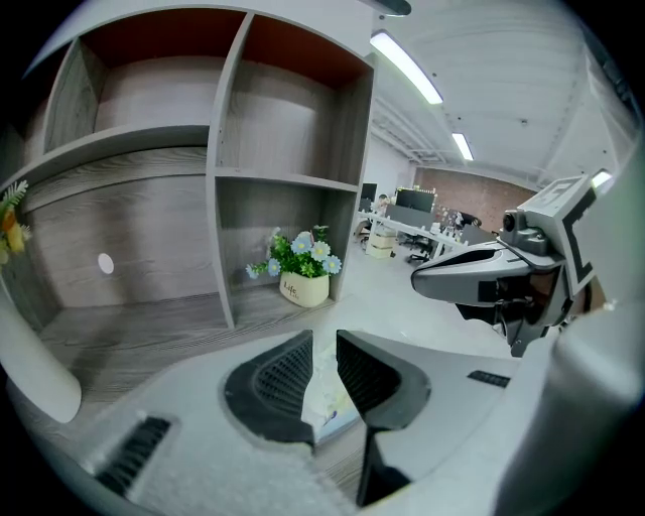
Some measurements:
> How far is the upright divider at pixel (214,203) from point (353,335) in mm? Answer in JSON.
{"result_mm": 214}
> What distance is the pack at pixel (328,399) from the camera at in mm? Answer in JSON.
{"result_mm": 177}
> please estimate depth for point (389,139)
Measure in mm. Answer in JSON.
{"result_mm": 2855}
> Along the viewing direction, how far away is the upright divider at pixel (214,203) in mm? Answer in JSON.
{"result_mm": 166}
